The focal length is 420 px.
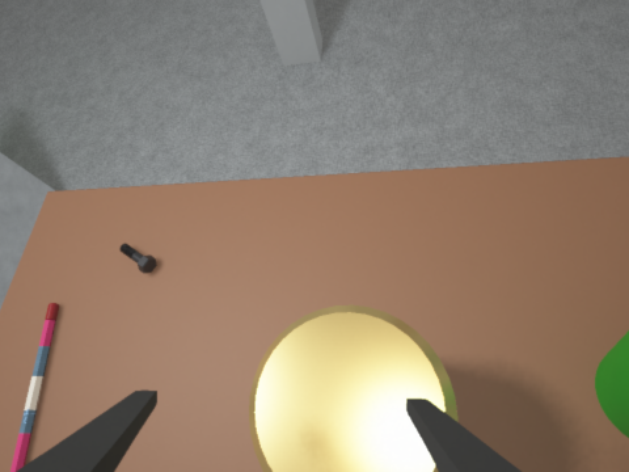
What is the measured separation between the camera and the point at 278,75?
1.626 metres

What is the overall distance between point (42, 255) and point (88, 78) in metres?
1.914

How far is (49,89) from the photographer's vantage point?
194.2cm

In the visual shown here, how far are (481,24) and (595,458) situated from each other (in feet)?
5.268

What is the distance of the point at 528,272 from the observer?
26.1 cm

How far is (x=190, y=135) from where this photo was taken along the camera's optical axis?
1.594m

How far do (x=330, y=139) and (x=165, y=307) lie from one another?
1203mm

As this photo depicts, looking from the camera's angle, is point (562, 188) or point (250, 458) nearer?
point (250, 458)

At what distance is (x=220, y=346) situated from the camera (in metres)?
0.282

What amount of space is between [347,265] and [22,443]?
0.830 ft

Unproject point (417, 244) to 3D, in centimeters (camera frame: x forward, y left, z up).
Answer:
(28.4, -6.8, -0.6)

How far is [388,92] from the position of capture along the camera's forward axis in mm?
1466

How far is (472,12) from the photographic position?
1.538 meters

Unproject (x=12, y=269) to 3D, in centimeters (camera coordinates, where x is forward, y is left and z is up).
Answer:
(133.1, 99.7, -11.1)

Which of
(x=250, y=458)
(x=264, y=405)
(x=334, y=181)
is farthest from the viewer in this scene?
(x=334, y=181)

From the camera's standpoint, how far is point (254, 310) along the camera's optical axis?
0.289 metres

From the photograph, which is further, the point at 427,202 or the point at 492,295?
the point at 427,202
